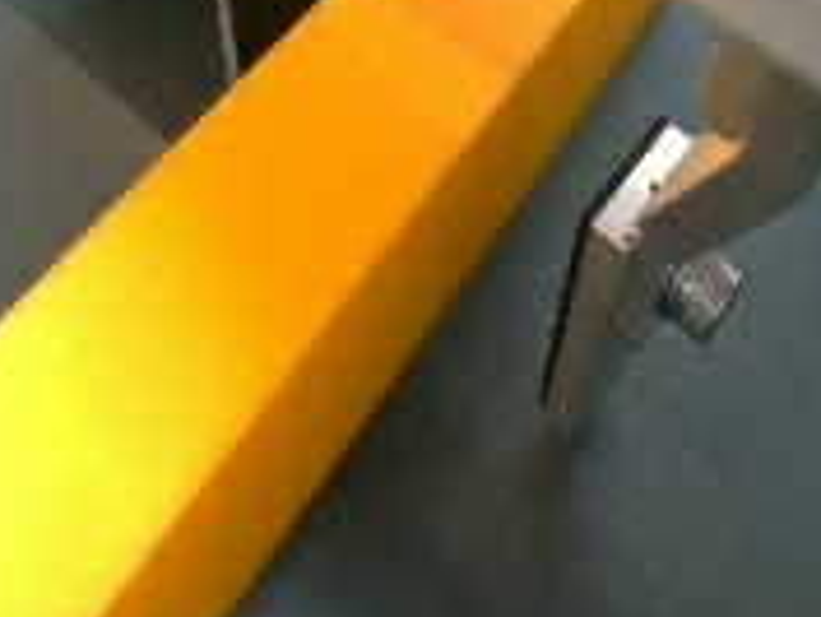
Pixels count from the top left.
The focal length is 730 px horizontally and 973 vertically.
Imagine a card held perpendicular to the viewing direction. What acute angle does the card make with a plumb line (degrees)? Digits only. 53
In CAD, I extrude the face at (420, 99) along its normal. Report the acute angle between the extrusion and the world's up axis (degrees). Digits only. 0
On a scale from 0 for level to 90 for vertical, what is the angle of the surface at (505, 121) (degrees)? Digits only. 89
